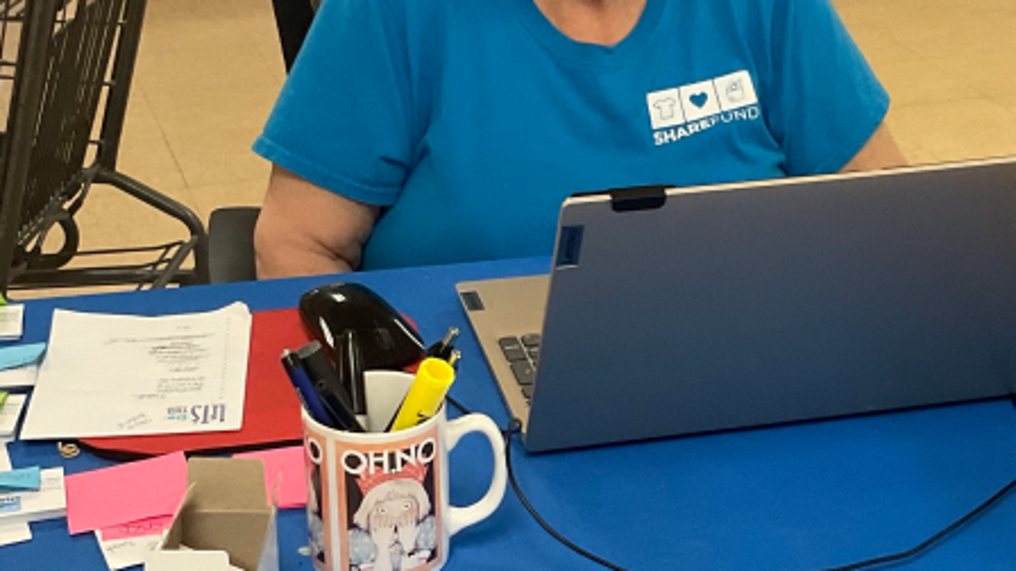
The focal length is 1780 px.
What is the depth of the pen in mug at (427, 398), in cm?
116.3
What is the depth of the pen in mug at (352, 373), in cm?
121.7
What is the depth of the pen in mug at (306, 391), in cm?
126.8
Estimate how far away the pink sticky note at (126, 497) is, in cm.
127.3
